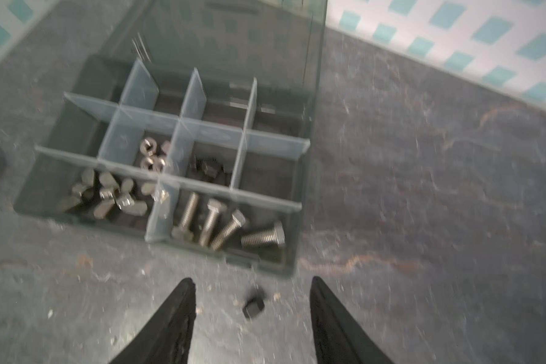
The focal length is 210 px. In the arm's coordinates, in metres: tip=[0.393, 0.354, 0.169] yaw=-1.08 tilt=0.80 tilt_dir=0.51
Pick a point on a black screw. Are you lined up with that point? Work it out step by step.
Black screw: pixel (254, 306)
Going straight down, the gripper lands at: (252, 271)
Offset right in the picture ≈ 0.001 m
Offset up in the picture ≈ -0.034 m
Picture right, in the arm's axes = (cos(yaw), sin(yaw)) = (cos(-1.08), sin(-1.08)) = (0.471, -0.882)
Picture up, in the arm's axes = (-sin(yaw), cos(yaw)) = (0.882, 0.471)
Move = offset right × picture right + offset up × picture up = 0.001 × (0.471, -0.882) + (-0.034) × (0.882, 0.471) = (-0.030, -0.017) m
New position = tip + move = (0.393, 0.354) + (-0.030, -0.017) = (0.363, 0.337) m
Length of the move = √((-0.030)² + (-0.017)²) = 0.034 m
Lined up (within 0.02 m)? 0.034 ≥ 0.02, so no
